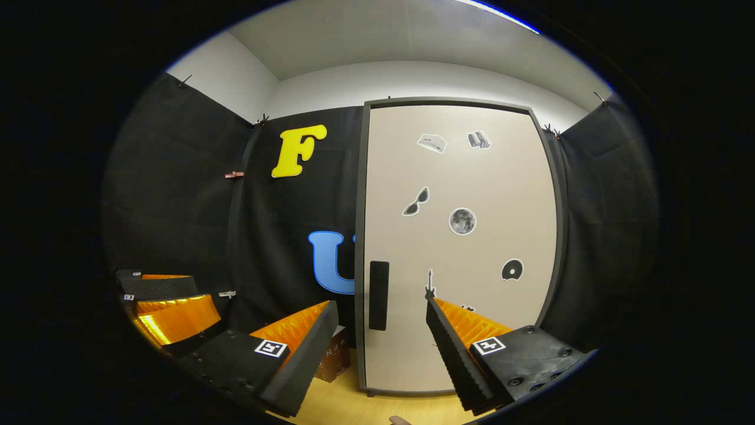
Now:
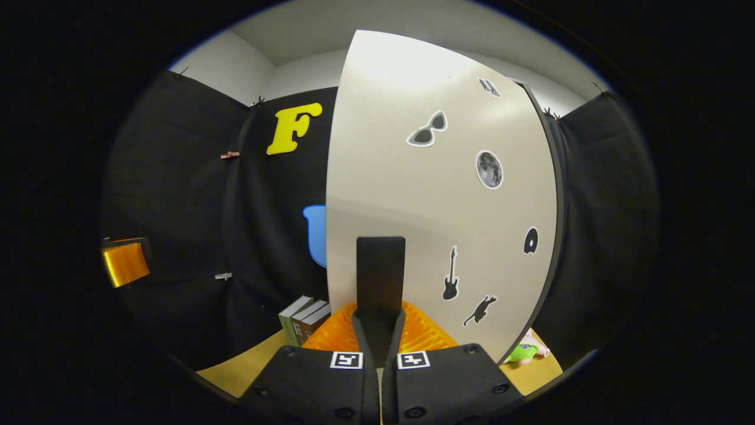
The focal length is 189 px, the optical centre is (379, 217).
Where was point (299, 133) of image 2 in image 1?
[304, 157]
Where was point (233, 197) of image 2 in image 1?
[238, 217]
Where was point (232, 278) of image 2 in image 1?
[236, 297]
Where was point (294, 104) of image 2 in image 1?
[298, 125]
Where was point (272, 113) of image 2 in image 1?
[277, 133]
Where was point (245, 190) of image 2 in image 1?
[249, 211]
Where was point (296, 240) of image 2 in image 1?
[301, 262]
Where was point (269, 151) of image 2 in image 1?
[274, 174]
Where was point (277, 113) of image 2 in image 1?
[282, 134]
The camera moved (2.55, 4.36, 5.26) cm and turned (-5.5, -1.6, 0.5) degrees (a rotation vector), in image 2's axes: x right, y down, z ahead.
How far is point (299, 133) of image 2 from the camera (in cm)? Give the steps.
Same point in image 1: (304, 157)
Lens distortion: too large to triangulate
Estimated depth ~ 71.3 cm
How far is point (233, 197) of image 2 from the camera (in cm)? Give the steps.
Same point in image 1: (238, 217)
Lens distortion: too large to triangulate
Estimated depth ~ 71.2 cm
